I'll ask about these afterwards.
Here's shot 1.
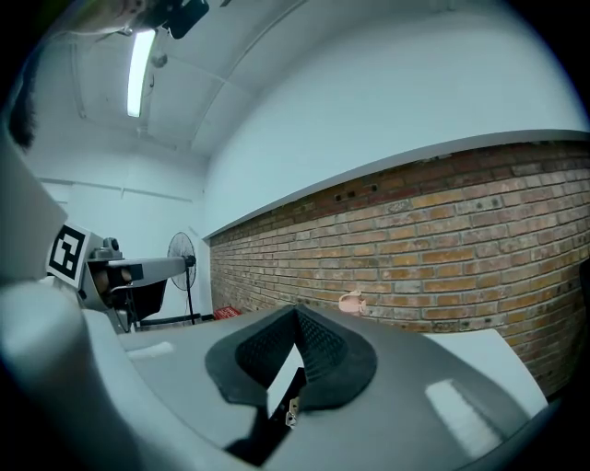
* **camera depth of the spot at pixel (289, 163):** 84 centimeters
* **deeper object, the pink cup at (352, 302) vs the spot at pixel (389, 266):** the spot at pixel (389, 266)
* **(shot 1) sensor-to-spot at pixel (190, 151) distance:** 224 centimeters
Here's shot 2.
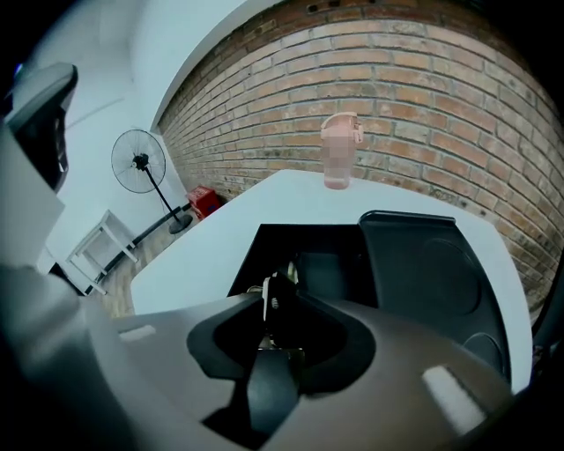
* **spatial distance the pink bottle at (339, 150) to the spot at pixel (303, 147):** 31 centimeters
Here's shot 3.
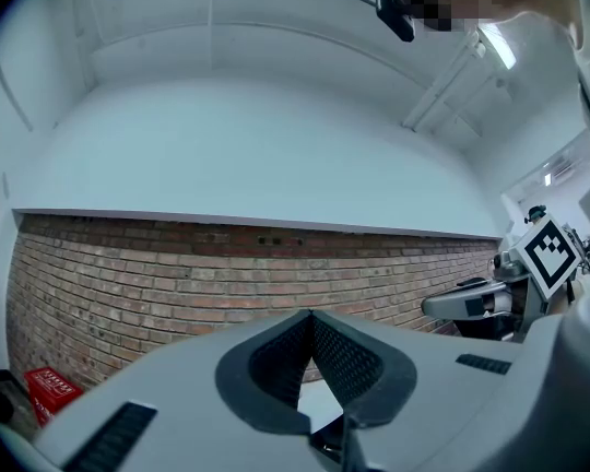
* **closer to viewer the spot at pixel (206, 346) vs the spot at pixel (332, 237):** the spot at pixel (206, 346)
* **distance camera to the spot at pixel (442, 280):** 98 centimeters
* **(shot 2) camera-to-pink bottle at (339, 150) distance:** 27 centimeters
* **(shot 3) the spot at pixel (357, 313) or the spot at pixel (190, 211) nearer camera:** the spot at pixel (190, 211)
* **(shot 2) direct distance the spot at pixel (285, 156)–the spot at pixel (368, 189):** 44 centimeters
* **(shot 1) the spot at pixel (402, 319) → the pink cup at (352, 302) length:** 31 centimeters
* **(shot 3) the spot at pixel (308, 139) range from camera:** 99 centimeters
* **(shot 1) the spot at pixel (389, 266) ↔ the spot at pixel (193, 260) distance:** 219 centimeters
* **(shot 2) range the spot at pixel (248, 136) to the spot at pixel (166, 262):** 72 centimeters
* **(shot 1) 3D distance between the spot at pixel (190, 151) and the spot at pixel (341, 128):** 313 centimeters
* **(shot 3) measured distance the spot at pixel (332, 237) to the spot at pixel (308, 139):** 67 centimeters
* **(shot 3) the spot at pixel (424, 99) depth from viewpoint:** 117 centimeters
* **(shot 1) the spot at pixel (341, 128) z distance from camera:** 60 centimeters
